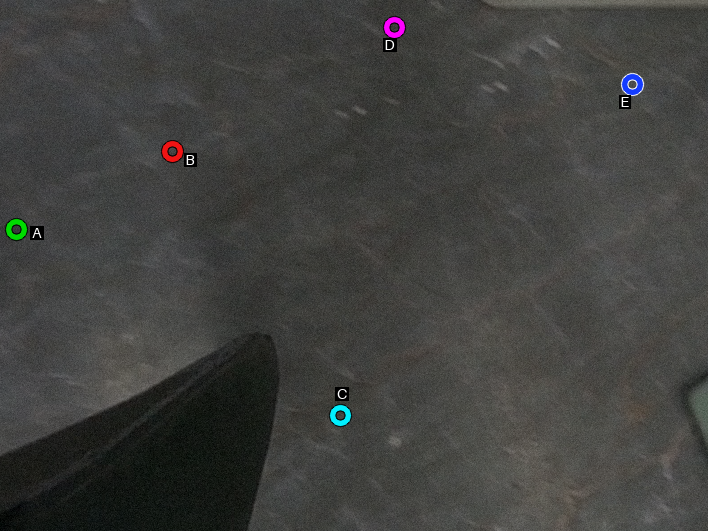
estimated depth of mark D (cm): 31.5
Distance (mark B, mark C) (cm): 11.9
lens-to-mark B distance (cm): 30.4
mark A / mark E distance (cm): 25.0
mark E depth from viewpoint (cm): 32.7
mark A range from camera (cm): 29.7
